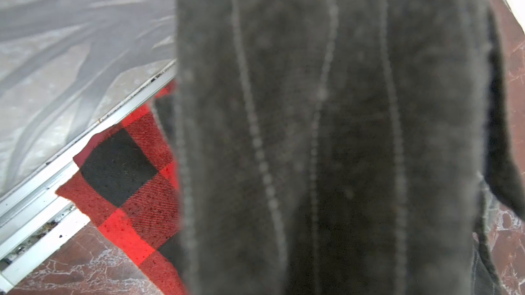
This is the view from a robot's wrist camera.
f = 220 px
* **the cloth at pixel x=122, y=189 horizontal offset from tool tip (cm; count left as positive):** 10.6
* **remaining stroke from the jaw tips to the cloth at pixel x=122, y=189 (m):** 0.059
